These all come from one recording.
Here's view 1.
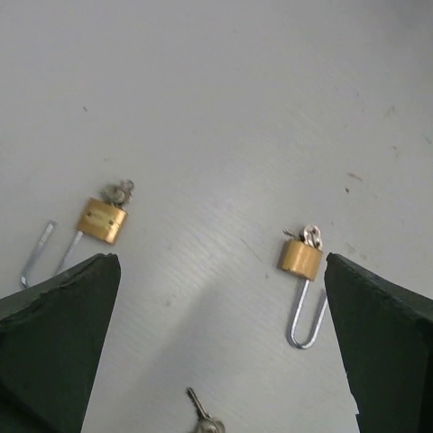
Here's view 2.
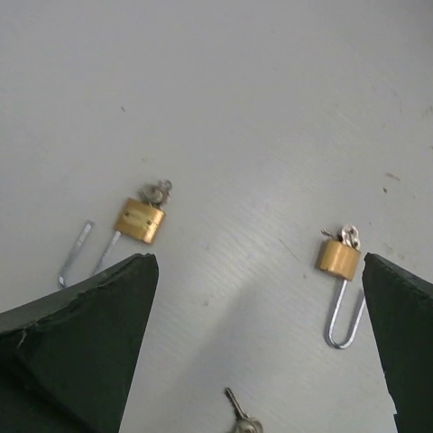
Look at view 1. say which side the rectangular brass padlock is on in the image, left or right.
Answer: left
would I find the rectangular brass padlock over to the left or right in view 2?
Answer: left
